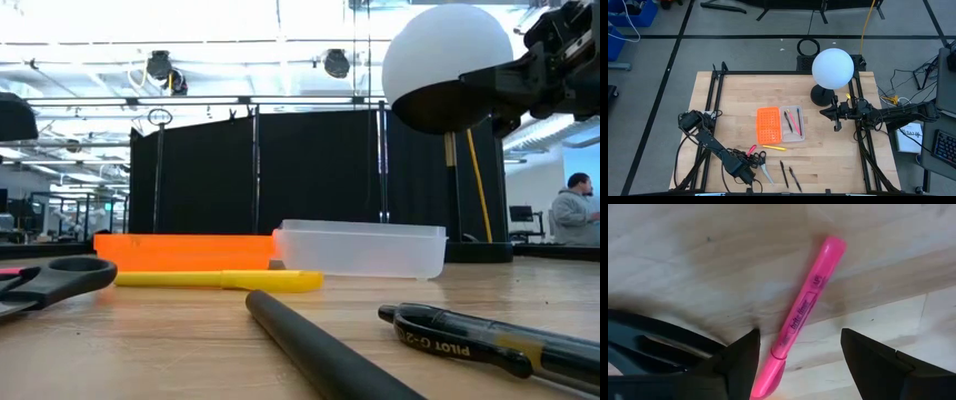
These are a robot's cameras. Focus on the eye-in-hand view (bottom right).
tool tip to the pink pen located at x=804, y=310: 2.3 cm
